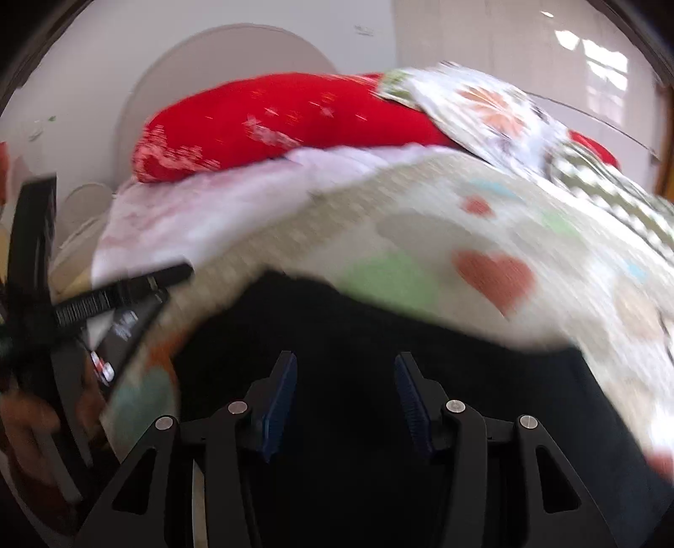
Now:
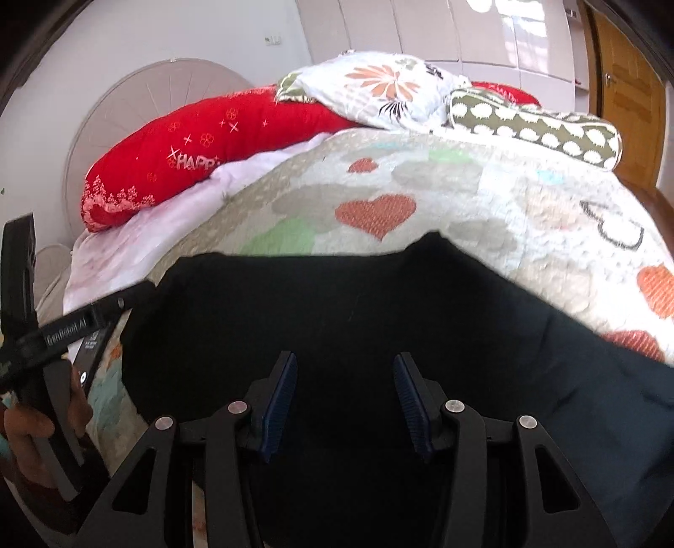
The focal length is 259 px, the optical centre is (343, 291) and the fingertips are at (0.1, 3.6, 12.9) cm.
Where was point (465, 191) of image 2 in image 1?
[576, 276]
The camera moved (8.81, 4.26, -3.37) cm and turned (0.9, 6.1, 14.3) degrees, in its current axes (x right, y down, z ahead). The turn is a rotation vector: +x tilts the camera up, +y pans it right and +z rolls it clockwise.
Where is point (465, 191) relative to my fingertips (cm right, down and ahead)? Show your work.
In image 1: (576, 276)
Lens distortion: too large to triangulate
Depth ≈ 27.4 cm
Right of the camera ≈ 14.9 cm
Down from the camera ≈ -12.1 cm
Offset = (right, down, depth) - fingertips = (14.9, -12.1, 27.4) - (0.1, 3.6, 12.9) = (14.8, -15.7, 14.5) cm
Would the fingertips close on that exact spot? no
